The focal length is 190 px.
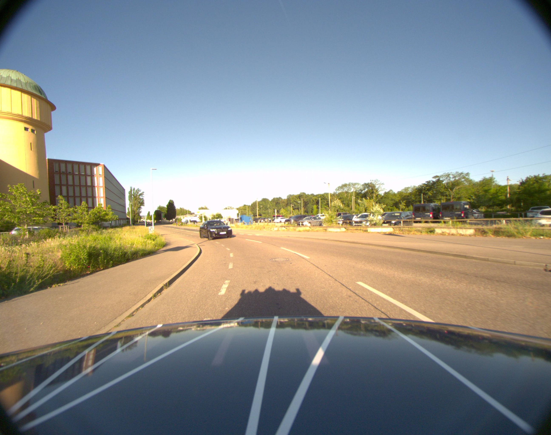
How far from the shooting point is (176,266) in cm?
693

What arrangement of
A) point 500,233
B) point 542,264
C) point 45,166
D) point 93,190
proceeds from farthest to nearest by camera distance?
point 93,190 > point 45,166 > point 500,233 > point 542,264

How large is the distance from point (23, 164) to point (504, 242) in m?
77.8

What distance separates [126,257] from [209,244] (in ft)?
22.1

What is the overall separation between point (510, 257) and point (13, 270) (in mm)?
13414

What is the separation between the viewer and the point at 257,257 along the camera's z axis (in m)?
8.27

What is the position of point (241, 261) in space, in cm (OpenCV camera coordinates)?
(-142, 167, 776)

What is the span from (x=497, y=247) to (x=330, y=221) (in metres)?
12.8

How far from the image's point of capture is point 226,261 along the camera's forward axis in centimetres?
786

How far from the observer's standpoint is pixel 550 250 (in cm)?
702

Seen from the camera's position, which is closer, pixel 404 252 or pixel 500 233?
pixel 404 252

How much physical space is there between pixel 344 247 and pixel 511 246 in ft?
21.3

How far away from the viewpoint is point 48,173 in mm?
48971

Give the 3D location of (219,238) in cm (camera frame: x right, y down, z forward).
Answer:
(-542, 178, 1850)

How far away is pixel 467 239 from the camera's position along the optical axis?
33.5ft

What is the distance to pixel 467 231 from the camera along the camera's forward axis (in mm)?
10768

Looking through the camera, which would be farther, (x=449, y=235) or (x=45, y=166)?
(x=45, y=166)

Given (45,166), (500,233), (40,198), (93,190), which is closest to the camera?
(500,233)

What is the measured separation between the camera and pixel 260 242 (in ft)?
45.2

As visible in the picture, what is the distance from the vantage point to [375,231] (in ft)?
47.3

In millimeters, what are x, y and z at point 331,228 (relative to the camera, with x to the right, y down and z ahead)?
(5135, 814, 18163)

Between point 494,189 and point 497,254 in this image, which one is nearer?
point 497,254

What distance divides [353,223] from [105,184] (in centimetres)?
7833
